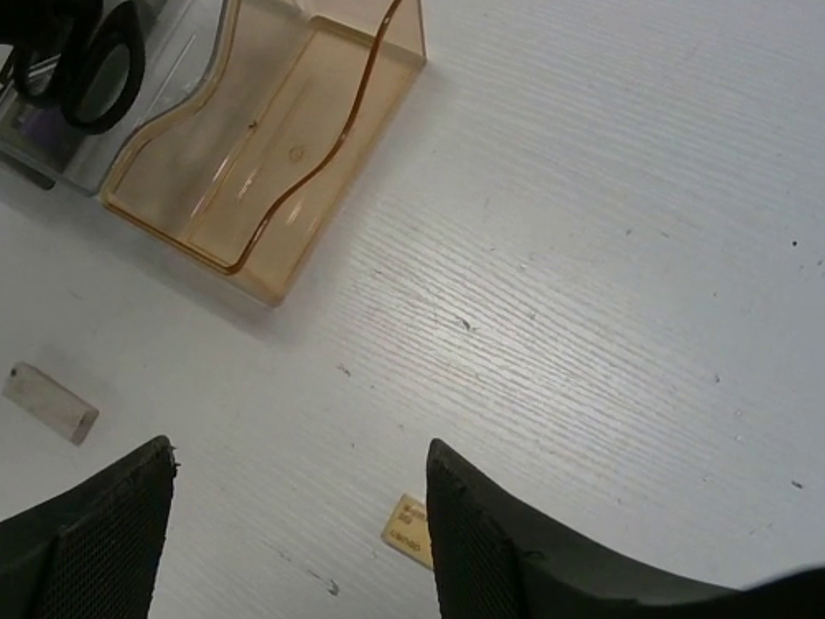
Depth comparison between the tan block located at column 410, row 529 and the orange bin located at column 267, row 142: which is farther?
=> the orange bin
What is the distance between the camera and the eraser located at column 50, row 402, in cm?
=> 34.3 centimeters
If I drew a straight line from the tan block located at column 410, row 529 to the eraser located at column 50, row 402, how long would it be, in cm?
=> 20.0 centimeters
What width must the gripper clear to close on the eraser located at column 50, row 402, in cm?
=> 2.3 centimeters
